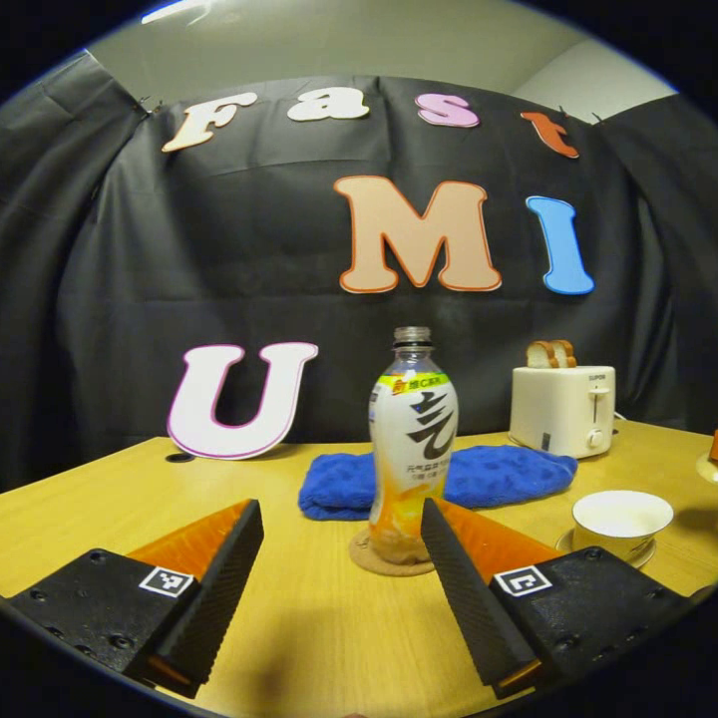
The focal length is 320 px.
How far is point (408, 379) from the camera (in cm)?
20.0
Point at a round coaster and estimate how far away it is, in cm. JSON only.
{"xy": [365, 556], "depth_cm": 24.2}
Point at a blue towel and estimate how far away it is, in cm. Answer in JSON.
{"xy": [498, 475], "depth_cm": 35.1}
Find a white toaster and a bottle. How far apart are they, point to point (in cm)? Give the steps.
White toaster: pixel (564, 397), depth ≈ 45.2 cm
Bottle: pixel (413, 410), depth ≈ 19.4 cm
Gap across the image ≈ 32.5 cm
Depth gap = 45.2 - 19.4 = 25.8 cm
Straight-line distance = sqrt(gap across the image^2 + depth gap^2) = sqrt(32.5^2 + 25.8^2) = 41.5 cm
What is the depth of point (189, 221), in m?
0.709
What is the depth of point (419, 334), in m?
0.211
